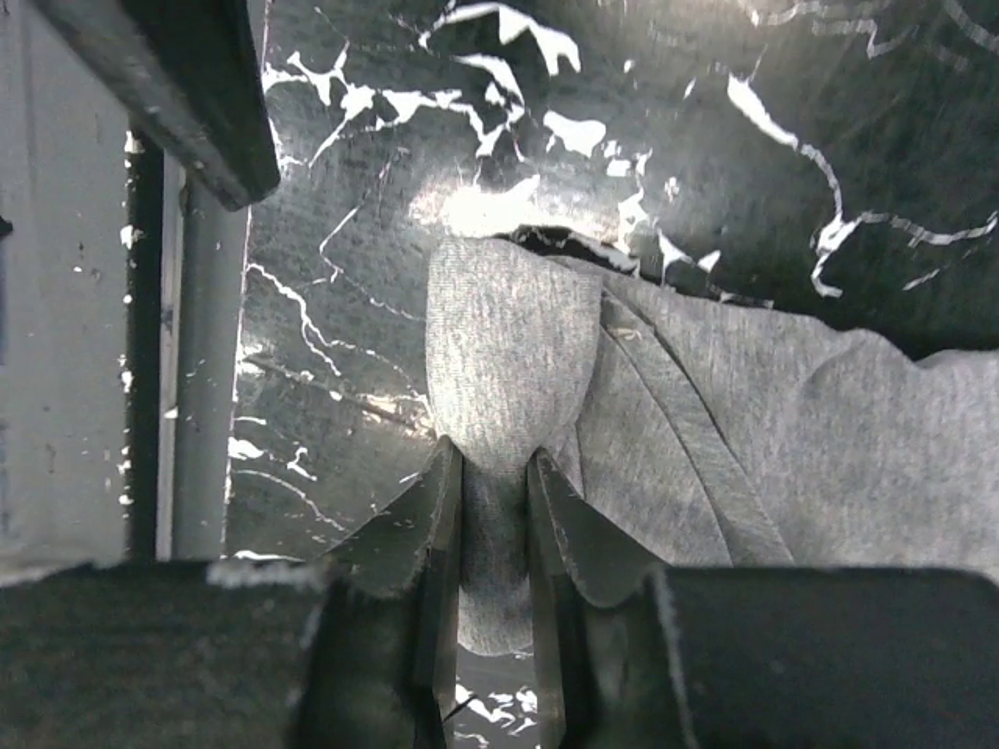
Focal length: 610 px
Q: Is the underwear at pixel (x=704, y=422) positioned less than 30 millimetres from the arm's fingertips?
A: no
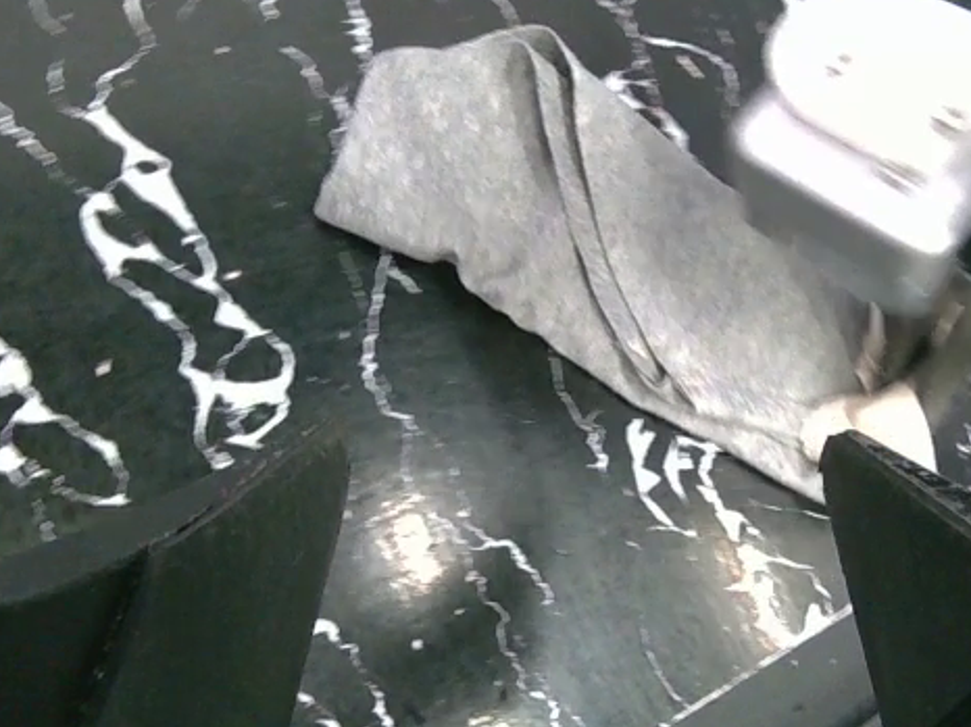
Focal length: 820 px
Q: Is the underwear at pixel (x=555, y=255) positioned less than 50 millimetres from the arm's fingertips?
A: no
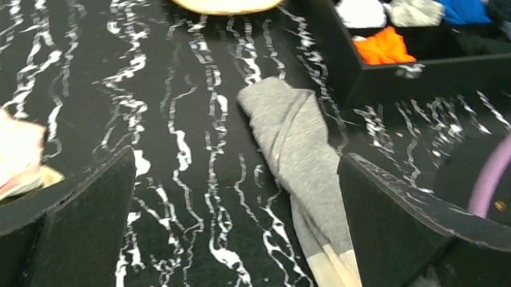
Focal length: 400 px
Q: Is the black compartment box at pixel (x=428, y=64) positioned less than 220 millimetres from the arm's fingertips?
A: no
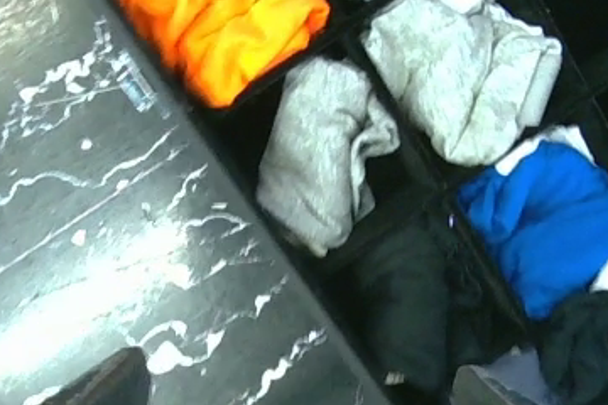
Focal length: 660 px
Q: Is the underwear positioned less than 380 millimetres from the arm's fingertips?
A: yes
